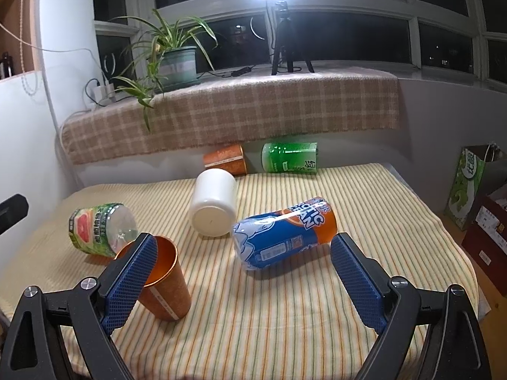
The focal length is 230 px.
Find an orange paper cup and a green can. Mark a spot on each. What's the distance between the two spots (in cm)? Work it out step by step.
Orange paper cup: at (228, 159), depth ~ 48.0 cm
Green can: at (278, 157), depth ~ 47.0 cm
Difference in the image plane ~ 10.3 cm
Depth difference = 48.0 - 47.0 = 1.0 cm
Straight-line distance = sqrt(difference in the image plane**2 + depth difference**2) = sqrt(10.3**2 + 1.0**2) = 10.3 cm
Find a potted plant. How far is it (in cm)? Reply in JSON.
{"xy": [165, 40], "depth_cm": 54.6}
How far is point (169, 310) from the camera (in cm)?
19.8
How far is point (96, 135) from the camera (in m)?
0.534
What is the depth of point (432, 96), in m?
0.421
